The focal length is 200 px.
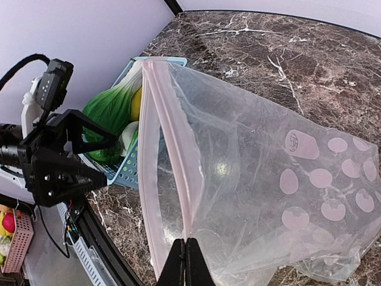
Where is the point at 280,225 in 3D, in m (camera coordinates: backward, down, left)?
(-0.253, 0.116, -0.135)

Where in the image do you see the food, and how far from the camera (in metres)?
(113, 110), 0.411 metres

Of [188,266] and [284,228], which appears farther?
[284,228]

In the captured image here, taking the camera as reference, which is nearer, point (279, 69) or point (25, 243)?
point (279, 69)

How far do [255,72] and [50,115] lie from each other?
0.386 m

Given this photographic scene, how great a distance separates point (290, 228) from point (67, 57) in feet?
2.419

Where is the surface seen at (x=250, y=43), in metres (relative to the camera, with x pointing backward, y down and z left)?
(-0.442, -0.245, -0.161)

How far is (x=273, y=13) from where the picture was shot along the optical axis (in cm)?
46.3

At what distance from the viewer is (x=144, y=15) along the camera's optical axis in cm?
66.8

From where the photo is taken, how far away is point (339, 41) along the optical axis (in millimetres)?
321

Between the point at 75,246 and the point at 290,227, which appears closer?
the point at 290,227

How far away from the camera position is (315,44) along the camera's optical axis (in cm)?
34.9

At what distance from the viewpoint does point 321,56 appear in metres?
0.333

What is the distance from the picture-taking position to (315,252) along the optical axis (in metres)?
0.209

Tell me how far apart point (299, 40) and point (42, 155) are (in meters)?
0.515

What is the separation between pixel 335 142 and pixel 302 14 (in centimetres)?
38.6

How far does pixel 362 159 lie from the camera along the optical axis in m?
0.223

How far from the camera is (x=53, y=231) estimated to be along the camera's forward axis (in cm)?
52.0
